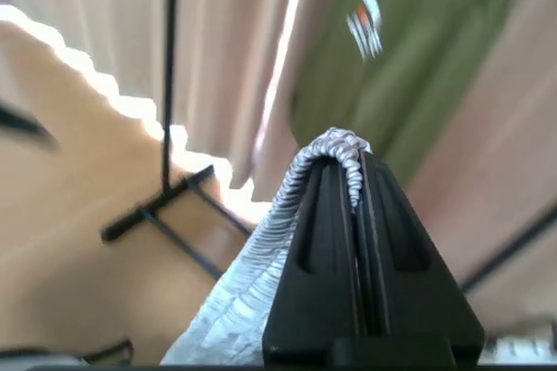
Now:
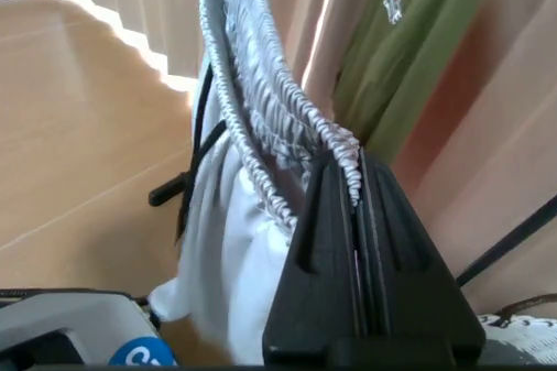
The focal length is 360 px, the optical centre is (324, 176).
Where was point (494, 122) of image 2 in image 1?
[464, 142]
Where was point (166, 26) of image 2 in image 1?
[115, 47]
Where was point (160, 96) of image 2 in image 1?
[110, 123]
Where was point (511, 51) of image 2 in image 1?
[478, 72]
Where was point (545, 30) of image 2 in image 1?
[511, 52]
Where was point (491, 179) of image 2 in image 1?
[463, 198]
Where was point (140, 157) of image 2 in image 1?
[89, 189]
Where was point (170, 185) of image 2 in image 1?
[123, 217]
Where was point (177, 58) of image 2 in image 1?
[129, 81]
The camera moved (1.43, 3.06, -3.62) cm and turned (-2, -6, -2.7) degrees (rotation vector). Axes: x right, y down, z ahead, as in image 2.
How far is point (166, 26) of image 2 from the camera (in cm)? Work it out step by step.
Match in image 1: (115, 47)
Lens distortion: small
With the camera's turn undone = (115, 47) rotated by (2, 6, 2.7) degrees = (167, 31)
Disparity in y = 31 − 26 = 5 px, too small to triangulate
Depth ≈ 105.5 cm
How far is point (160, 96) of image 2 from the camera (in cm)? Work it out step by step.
Match in image 1: (110, 123)
Lens distortion: small
With the camera's turn undone = (110, 123) rotated by (2, 6, 2.7) degrees = (160, 105)
Disparity in y = 105 − 96 = 9 px, too small to triangulate
Depth ≈ 122.8 cm
